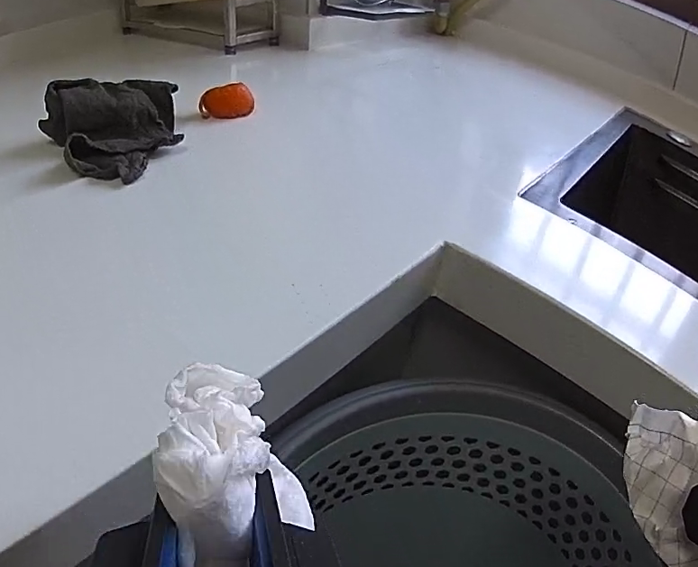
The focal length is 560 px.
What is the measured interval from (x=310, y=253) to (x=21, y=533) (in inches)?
7.18

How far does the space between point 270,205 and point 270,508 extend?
0.226m

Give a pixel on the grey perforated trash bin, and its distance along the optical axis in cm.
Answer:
(531, 510), 32.9 cm

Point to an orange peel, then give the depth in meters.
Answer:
(226, 101), 0.400 meters

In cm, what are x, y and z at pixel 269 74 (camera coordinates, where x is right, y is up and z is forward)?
(-7.0, 20.9, 52.1)

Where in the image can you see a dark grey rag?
[112,125]

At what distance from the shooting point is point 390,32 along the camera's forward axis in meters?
0.718

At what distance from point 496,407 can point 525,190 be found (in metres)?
0.153

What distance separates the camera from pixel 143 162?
0.324 meters

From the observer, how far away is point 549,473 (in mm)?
312

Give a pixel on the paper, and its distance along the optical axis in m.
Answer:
(684, 474), 0.131 m

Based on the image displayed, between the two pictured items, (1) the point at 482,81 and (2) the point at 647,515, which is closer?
(2) the point at 647,515

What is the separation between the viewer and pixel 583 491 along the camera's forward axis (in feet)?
0.978

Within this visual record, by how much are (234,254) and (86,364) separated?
9.4cm

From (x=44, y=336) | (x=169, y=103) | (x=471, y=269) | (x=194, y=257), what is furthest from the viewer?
(x=169, y=103)

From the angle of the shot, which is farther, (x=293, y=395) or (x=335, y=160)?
(x=335, y=160)

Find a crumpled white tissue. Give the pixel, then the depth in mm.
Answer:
[211,465], 95 mm

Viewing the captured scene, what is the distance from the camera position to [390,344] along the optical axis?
0.328 meters

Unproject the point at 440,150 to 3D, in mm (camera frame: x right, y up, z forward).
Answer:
(71, 99, 405)

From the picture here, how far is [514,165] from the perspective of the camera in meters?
0.403

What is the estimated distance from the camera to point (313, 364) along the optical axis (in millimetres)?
234

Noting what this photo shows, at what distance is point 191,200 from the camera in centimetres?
30.0
